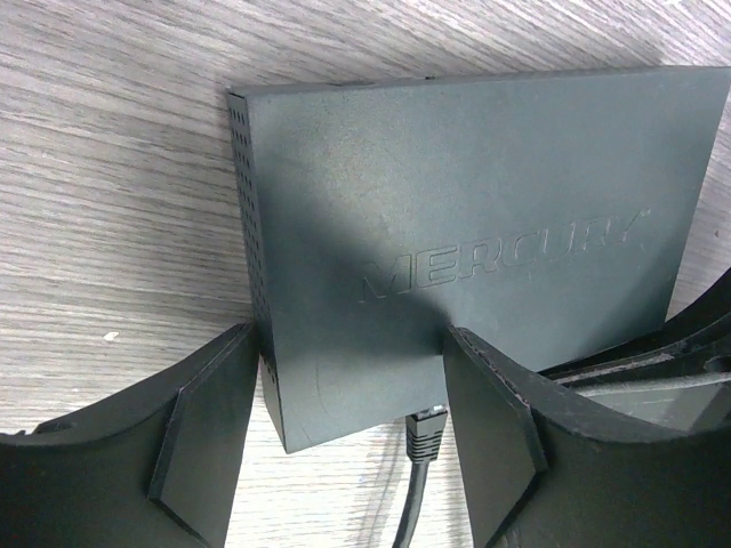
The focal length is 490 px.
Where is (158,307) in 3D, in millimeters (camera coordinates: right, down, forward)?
(-58, 9, 136)

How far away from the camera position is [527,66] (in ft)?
0.516

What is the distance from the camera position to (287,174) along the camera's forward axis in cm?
11.2

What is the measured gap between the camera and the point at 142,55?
0.113 m

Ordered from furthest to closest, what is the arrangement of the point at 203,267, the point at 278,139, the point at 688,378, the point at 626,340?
the point at 626,340 → the point at 688,378 → the point at 203,267 → the point at 278,139

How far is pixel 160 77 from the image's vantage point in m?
0.116

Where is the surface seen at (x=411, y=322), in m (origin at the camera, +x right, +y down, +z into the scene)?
(0.013, 0.014, 0.144)

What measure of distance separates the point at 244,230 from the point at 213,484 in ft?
0.213

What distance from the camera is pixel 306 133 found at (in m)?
0.109

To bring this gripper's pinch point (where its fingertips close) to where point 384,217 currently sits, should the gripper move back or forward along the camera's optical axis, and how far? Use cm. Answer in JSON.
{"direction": "back", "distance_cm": 2.2}

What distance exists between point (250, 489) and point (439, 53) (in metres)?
0.157

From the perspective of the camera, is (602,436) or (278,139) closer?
(602,436)

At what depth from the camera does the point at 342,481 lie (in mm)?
192

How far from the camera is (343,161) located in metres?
0.116

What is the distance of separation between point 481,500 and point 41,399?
0.117m

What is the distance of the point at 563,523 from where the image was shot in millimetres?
66

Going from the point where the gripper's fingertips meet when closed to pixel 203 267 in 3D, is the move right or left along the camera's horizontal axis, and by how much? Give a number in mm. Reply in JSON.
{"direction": "left", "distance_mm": 40}

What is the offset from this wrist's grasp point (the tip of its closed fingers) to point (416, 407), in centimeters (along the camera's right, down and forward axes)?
(2.2, 2.4, 0.9)

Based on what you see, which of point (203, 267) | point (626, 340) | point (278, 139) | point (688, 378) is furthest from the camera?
point (626, 340)

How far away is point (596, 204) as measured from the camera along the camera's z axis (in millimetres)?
158

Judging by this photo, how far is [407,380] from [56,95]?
0.387 feet

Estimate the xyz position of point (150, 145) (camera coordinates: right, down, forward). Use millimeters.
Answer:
(-53, -32, 120)

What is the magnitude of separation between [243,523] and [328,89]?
0.154 metres

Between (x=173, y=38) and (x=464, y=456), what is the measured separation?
122 millimetres

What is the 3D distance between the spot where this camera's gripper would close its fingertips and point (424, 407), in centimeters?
3.6

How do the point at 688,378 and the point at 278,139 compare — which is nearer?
the point at 278,139

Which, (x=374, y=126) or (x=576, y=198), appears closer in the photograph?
(x=374, y=126)
